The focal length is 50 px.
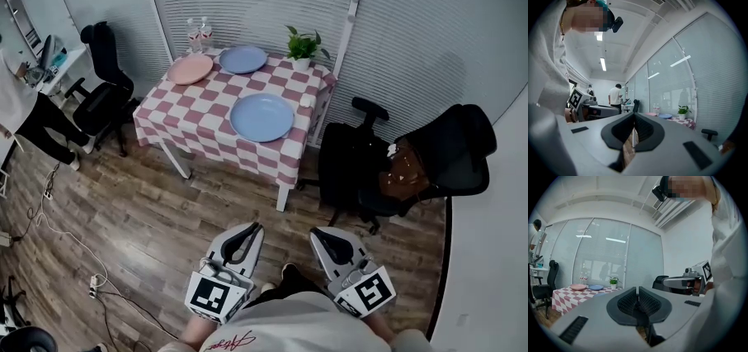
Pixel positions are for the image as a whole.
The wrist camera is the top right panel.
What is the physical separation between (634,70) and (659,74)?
5.484 ft

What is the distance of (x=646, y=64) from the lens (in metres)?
1.689

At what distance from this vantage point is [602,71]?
11.955 feet

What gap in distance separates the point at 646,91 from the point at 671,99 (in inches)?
33.21

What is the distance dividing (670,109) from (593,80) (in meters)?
4.739

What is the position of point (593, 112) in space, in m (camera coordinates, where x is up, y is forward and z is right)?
(-0.073, 0.121, -0.125)

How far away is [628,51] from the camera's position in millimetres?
2265

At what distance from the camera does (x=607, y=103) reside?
3.410 meters

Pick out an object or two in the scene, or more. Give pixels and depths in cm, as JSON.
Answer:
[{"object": "blue plate", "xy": [665, 115], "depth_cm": 80.2}]

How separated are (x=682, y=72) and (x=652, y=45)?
1.378 meters

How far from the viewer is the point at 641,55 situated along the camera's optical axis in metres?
2.085

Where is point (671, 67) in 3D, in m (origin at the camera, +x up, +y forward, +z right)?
(0.411, 0.864, 0.706)

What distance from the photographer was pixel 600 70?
360.1 centimetres

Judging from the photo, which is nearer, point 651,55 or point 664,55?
point 664,55

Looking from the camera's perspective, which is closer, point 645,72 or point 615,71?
point 645,72

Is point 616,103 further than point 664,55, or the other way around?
point 616,103

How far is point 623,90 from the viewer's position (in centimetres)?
403.0

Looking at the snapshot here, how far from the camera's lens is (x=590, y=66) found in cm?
292.0
